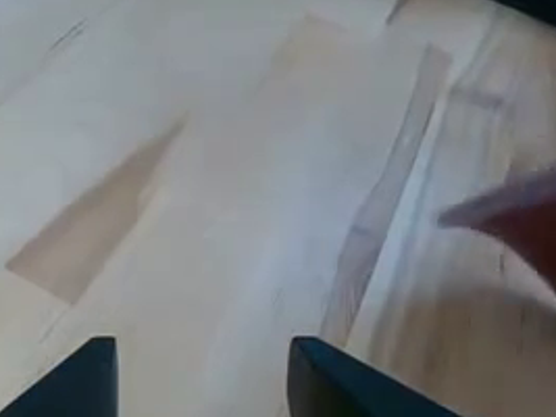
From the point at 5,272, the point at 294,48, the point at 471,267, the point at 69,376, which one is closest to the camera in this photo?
the point at 69,376

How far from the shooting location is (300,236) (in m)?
0.293

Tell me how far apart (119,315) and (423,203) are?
159mm

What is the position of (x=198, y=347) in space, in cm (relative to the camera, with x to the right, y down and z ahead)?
(-2.9, 5.0, 24.1)

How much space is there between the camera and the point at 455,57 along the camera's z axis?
0.423 metres

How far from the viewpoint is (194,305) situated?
252mm

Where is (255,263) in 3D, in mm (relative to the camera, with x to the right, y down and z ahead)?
(-10, 22, 274)

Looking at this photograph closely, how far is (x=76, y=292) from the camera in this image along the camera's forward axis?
0.237 m

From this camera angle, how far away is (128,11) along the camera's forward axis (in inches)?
14.17

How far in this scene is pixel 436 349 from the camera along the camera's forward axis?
27.6 centimetres

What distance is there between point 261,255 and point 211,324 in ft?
0.137

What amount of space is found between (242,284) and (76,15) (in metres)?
0.177

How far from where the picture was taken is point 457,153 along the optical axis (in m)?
0.364

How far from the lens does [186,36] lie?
0.360 metres

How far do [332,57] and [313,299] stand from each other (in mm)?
166

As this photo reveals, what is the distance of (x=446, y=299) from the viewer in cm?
29.6

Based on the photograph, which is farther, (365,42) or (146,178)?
(365,42)

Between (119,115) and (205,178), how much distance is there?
51 millimetres

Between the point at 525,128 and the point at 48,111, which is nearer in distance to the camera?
the point at 48,111

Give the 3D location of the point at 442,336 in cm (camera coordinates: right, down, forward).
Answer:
(6.3, 5.1, 28.1)

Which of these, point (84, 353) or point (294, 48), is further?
point (294, 48)

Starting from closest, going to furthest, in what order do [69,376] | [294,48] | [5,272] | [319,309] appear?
[69,376] < [5,272] < [319,309] < [294,48]

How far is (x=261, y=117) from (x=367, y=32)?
0.374 ft
